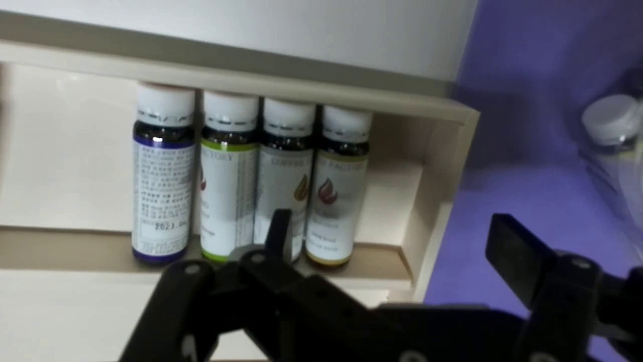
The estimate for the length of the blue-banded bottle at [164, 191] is 8.0 cm.
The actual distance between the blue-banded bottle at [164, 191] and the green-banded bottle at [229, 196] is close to 2.7 cm.
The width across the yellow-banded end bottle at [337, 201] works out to 2.5 cm.
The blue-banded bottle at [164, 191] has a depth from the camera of 15.6 cm.
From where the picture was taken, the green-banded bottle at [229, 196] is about 16.5 cm away.
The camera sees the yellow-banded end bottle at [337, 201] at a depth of 17.4 cm.
